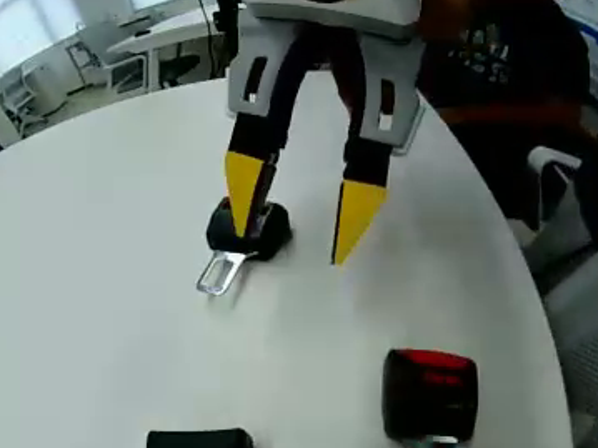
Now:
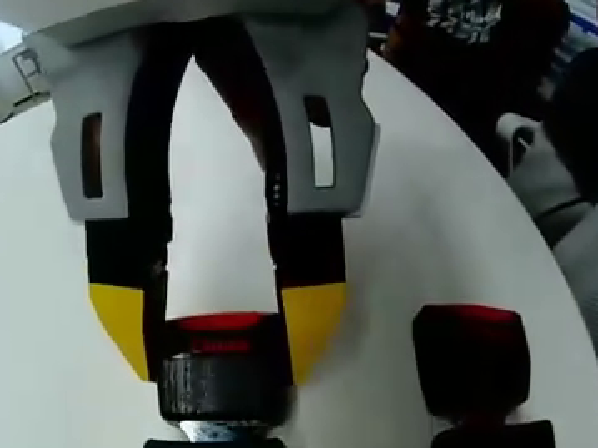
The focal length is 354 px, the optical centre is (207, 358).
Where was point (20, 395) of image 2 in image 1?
[72, 379]
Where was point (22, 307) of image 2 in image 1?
[78, 305]
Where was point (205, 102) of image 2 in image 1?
hidden
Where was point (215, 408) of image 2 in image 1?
moved
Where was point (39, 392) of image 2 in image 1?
[87, 378]
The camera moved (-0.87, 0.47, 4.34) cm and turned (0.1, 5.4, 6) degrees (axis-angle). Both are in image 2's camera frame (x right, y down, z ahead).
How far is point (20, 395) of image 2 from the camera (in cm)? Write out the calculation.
Match in image 1: (72, 379)
Lens distortion: too large to triangulate
Estimated depth: about 17.1 cm
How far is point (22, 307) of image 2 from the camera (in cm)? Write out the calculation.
Match in image 1: (78, 305)
Lens distortion: too large to triangulate
Estimated depth: about 20.0 cm
